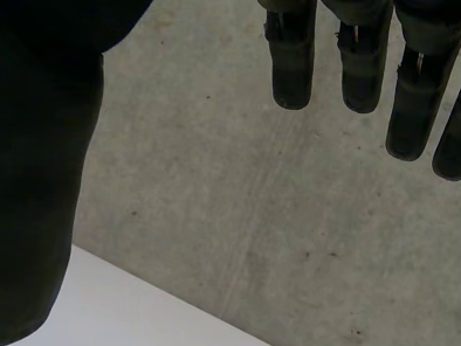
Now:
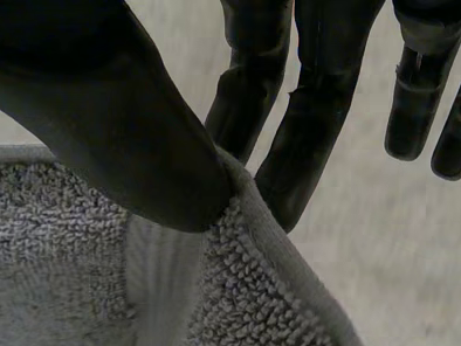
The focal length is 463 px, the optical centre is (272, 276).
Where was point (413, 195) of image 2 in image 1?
out of view
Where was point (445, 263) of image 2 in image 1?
out of view
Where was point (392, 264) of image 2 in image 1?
out of view
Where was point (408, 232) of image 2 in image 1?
out of view
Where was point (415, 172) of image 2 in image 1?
out of view
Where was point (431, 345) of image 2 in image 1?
out of view
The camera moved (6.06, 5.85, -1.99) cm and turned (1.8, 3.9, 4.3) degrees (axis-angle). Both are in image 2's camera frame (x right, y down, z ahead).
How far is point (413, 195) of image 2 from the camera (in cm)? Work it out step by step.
Match in image 1: out of view, so can't triangulate
Estimated depth ~ 62.0 cm
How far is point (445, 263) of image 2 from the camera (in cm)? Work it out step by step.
Match in image 1: out of view, so can't triangulate
Estimated depth ~ 61.7 cm
